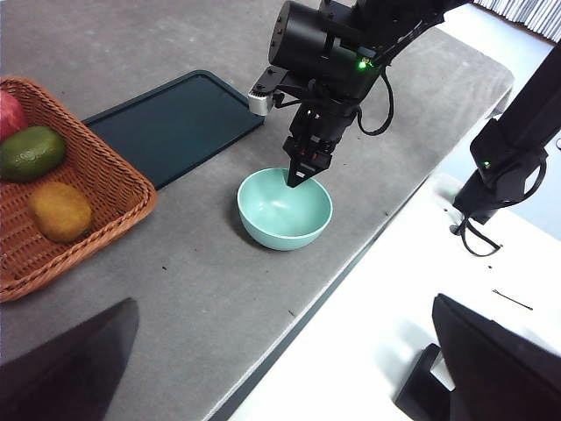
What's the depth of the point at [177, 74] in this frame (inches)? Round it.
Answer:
27 inches.
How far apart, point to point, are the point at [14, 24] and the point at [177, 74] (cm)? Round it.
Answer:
30 centimeters.
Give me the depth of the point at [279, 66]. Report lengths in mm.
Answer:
390 millimeters.
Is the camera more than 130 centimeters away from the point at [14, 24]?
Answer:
No.
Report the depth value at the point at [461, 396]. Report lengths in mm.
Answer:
106 millimeters.
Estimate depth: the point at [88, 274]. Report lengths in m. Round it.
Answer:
0.45 meters.
